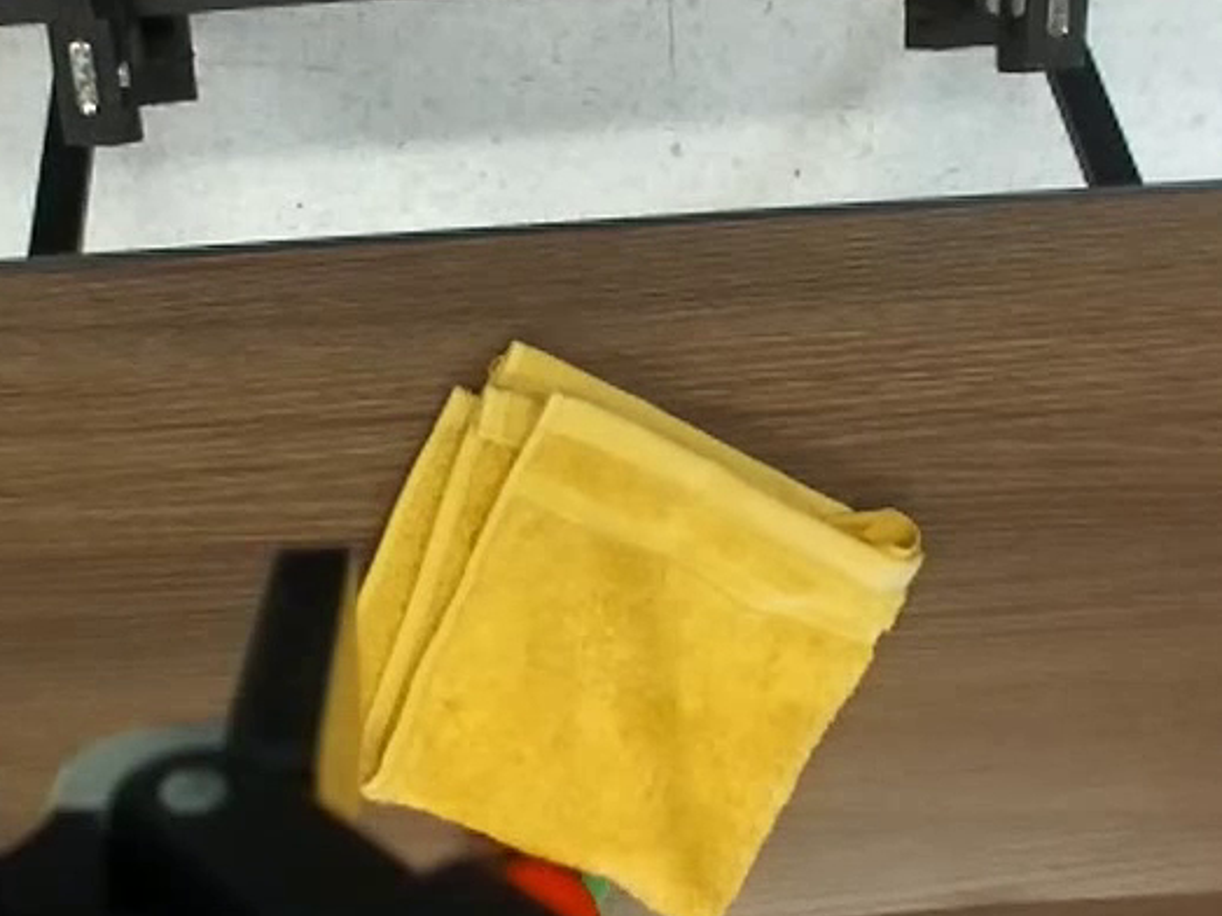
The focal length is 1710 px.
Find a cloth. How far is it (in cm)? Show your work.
Position in the image: (641, 636)
Edge pixels: (380, 544), (821, 743)
Size in pixels = √((821 − 380)² + (743 − 544)²) = 484 px
Real size ≈ 17.8 cm
Depth = focal length × real size ÷ size in pixels = 1710 × 17.8 ÷ 484 = 62.9 cm
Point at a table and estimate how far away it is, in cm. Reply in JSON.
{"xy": [1192, 400], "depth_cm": 59.5}
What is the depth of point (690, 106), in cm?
130.9
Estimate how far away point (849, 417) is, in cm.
59.8
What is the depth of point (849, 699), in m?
0.637
